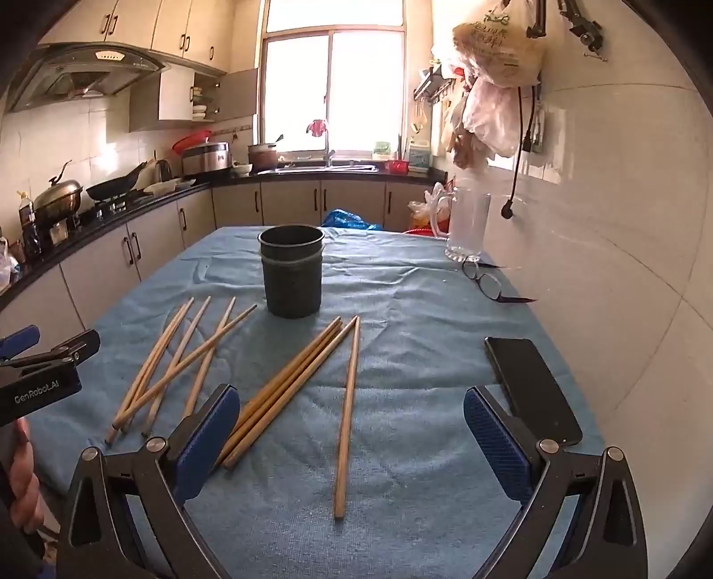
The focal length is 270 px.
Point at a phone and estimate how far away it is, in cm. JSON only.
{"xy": [530, 388], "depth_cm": 23.7}
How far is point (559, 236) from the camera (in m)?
0.446
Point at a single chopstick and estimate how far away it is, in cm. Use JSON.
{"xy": [347, 419], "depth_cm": 21.8}
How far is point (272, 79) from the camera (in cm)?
155.6
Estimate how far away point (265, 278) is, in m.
0.332
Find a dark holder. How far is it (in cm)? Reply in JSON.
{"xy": [292, 272], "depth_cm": 31.0}
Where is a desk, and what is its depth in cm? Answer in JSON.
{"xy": [401, 446], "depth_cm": 20.0}
